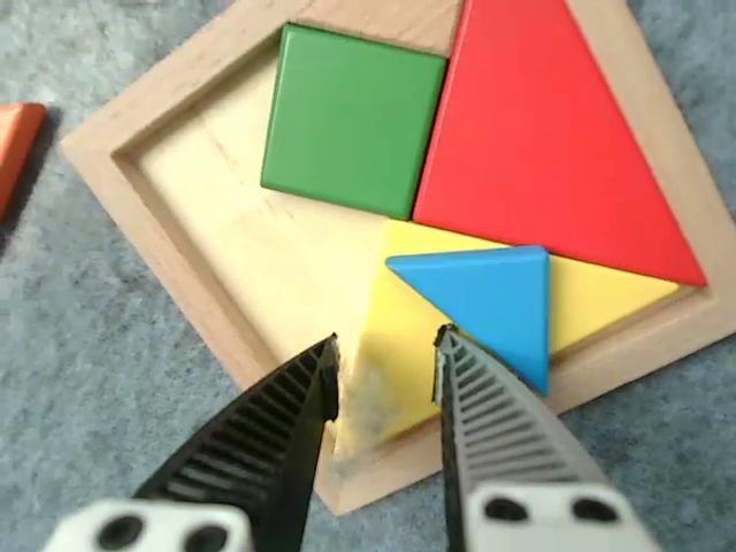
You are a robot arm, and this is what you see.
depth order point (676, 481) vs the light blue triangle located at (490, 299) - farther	point (676, 481)
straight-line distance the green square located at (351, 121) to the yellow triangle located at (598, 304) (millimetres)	69
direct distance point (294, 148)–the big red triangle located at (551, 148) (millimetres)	55
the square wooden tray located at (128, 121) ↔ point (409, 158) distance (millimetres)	65
